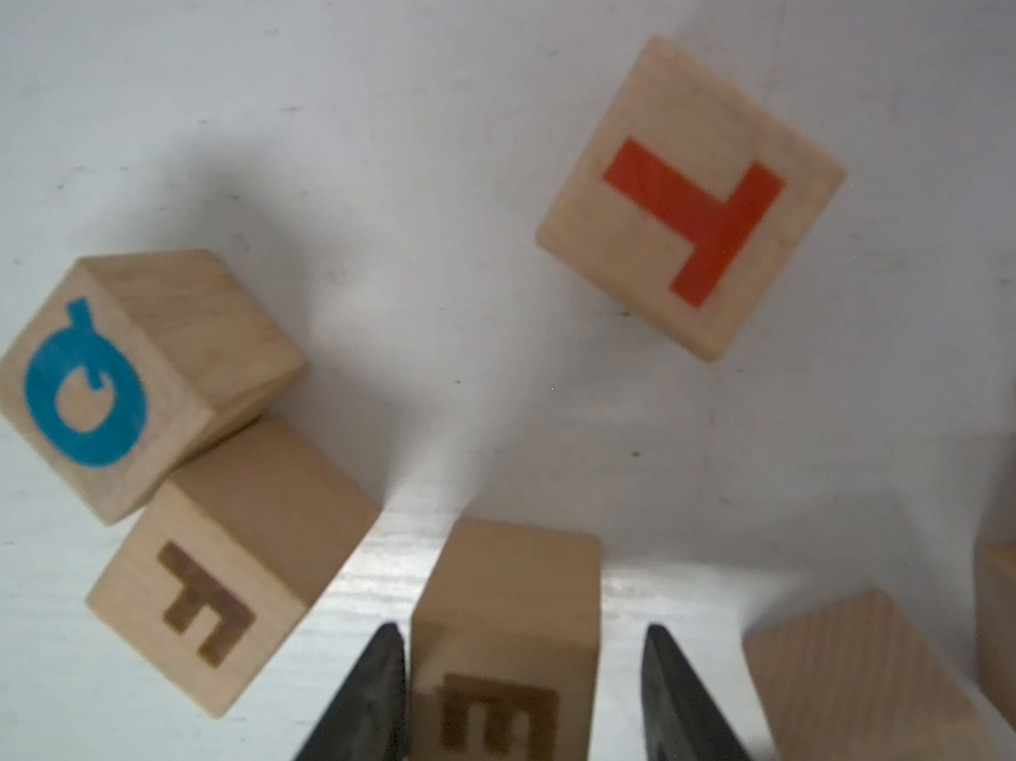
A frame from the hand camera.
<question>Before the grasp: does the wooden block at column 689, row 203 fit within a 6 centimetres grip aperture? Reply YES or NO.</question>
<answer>YES</answer>
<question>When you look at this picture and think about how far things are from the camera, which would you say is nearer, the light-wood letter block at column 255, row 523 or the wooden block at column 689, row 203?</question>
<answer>the wooden block</answer>
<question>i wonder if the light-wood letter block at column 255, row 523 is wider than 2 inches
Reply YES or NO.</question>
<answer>NO</answer>
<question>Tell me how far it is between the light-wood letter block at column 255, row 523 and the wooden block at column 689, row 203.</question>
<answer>approx. 83 millimetres</answer>
